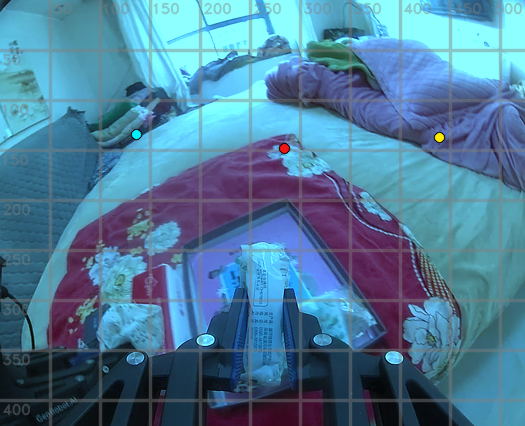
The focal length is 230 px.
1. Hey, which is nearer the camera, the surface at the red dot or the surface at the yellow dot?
the surface at the yellow dot
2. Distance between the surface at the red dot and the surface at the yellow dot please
~45.3 cm
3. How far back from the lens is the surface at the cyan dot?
~169.5 cm
